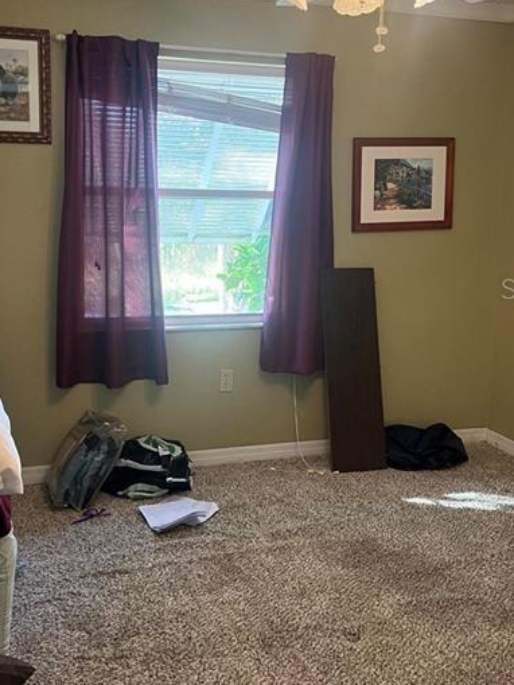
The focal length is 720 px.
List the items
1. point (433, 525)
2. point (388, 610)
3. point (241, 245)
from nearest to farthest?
point (388, 610) < point (433, 525) < point (241, 245)

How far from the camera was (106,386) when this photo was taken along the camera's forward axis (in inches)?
138

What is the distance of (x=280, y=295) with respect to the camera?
11.9 ft

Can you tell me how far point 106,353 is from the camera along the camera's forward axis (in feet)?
11.2

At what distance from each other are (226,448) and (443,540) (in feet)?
4.06

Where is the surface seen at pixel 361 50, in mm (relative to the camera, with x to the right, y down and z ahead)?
(537, -1501, 3608)

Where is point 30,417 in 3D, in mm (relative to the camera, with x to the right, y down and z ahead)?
(-1086, 357, 3457)

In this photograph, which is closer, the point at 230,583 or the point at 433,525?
the point at 230,583

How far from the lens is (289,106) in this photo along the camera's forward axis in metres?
3.48

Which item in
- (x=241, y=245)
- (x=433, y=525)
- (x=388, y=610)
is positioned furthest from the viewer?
(x=241, y=245)

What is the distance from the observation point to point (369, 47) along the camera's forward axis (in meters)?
3.63

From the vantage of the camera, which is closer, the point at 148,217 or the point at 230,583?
the point at 230,583

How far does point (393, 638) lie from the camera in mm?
2360

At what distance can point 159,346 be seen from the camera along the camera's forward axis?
3.48 meters

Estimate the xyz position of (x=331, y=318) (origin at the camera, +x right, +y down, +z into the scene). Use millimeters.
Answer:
(385, -129, 3724)

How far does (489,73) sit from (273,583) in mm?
2899

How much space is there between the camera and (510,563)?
9.34ft

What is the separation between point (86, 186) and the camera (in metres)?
3.23

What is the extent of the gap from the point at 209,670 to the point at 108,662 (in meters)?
0.30

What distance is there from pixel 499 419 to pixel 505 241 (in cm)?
101

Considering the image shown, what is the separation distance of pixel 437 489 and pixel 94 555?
1.67 metres

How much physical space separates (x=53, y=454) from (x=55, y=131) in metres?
1.54

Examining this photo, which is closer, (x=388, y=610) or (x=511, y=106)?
(x=388, y=610)
